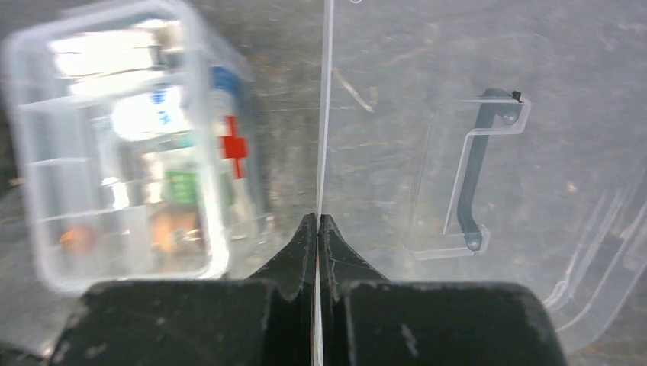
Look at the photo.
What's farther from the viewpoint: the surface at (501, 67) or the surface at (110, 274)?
I'd go with the surface at (501, 67).
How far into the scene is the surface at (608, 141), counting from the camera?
Close to 0.299 m.
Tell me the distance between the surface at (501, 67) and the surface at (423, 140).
0.098 m
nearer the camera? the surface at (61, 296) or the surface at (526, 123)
The surface at (526, 123) sits closer.
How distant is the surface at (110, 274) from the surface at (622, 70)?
Around 0.471 m, point to point.
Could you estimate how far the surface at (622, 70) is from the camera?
Looks like 0.294 m.
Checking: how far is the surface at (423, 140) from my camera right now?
Roughly 0.326 m.
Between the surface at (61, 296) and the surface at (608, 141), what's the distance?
Roughly 0.628 m in a straight line.
